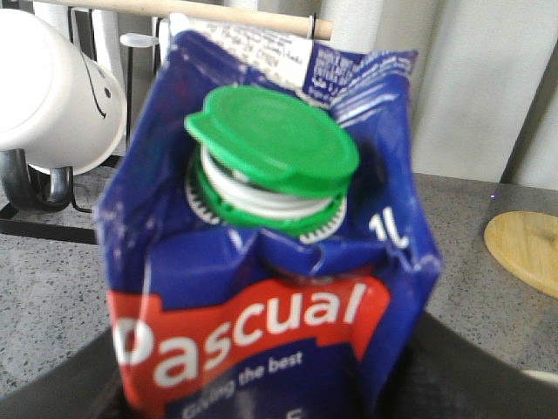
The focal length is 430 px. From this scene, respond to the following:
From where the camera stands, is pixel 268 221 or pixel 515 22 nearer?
pixel 268 221

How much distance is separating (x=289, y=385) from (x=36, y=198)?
241 mm

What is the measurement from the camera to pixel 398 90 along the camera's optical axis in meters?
0.080

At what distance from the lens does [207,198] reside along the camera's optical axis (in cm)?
7.0

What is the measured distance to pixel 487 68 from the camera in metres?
0.467

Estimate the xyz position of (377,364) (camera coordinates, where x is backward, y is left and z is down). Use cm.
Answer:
(-7.6, -1.7, 3.1)

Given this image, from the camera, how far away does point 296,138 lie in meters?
0.072

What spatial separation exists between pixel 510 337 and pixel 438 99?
11.28 inches

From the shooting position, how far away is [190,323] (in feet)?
0.205

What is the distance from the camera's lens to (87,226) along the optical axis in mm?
351

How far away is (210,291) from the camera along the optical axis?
0.203ft

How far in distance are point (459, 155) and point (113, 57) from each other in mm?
403

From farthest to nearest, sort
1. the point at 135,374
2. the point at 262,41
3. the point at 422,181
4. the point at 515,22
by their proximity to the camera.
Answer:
the point at 422,181
the point at 515,22
the point at 262,41
the point at 135,374

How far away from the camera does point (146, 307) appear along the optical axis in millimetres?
60

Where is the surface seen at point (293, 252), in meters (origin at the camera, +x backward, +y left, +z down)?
(-0.064, -0.002, 0.009)

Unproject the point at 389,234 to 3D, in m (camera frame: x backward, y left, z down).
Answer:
(-0.070, -0.018, 0.007)

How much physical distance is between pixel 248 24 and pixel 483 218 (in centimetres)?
30.6

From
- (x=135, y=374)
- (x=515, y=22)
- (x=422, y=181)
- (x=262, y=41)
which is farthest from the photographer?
(x=422, y=181)

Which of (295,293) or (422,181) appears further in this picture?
(422,181)

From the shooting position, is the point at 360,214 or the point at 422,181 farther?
the point at 422,181

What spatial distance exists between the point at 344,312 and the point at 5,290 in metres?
0.295

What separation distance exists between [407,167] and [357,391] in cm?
4.5

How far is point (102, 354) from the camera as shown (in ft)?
0.248
